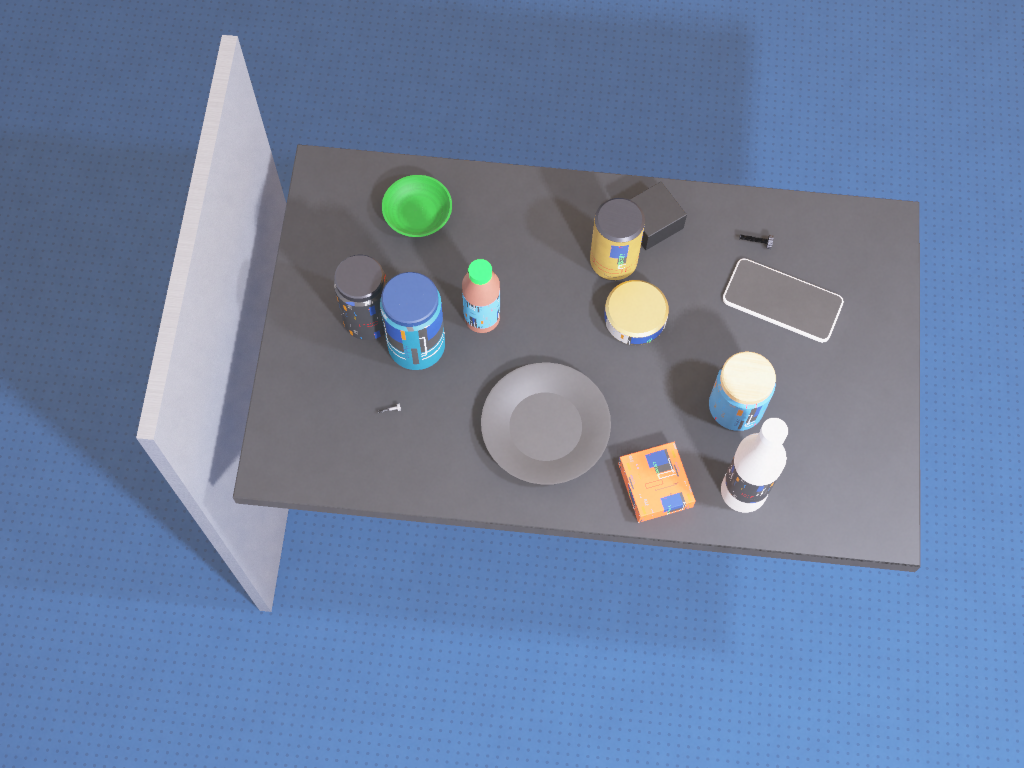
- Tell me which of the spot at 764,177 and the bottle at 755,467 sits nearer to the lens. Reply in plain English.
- Looking at the spot at 764,177 and the bottle at 755,467, the camera sits closer to the bottle at 755,467.
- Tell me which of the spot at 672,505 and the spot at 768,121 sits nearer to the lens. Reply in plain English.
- Looking at the spot at 672,505 and the spot at 768,121, the camera sits closer to the spot at 672,505.
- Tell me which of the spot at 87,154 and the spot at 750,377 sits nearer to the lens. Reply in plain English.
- Looking at the spot at 87,154 and the spot at 750,377, the camera sits closer to the spot at 750,377.
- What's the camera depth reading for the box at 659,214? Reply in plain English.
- The depth of the box at 659,214 is 6.5ft.
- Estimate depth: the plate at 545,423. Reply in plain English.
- The distance between the lens and the plate at 545,423 is 6.2ft.
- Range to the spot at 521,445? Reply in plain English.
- The depth of the spot at 521,445 is 6.2ft.
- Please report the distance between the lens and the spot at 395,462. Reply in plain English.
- From the lens, the spot at 395,462 is about 6.2ft away.
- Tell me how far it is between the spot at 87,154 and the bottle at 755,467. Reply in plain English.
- The spot at 87,154 and the bottle at 755,467 are 5.4ft apart.
